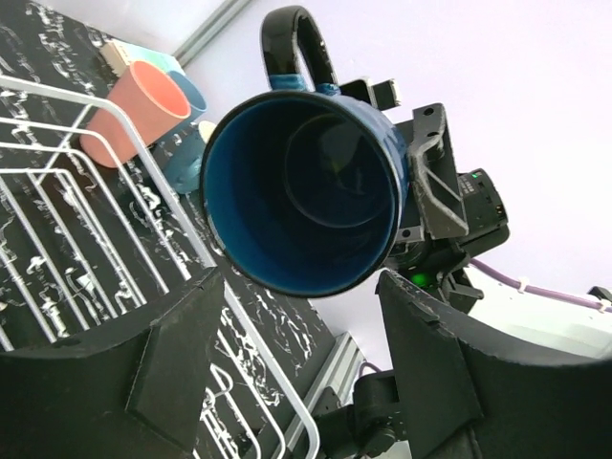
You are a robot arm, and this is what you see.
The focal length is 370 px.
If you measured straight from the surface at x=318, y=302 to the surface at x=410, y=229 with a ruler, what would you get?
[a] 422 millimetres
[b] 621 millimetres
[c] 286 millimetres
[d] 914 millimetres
b
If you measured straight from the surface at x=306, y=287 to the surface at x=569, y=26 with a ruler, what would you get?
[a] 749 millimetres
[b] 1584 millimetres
a
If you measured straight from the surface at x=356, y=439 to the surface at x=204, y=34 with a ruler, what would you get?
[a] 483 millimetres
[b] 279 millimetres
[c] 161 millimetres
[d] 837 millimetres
d
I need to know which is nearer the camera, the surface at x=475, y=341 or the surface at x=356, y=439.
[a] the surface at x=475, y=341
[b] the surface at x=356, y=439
a
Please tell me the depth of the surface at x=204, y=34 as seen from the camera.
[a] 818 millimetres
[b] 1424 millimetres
a
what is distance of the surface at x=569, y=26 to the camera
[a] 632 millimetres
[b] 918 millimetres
a
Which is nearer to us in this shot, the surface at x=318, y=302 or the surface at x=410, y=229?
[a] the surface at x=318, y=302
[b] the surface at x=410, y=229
b
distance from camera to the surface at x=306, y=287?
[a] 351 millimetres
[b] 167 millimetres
b
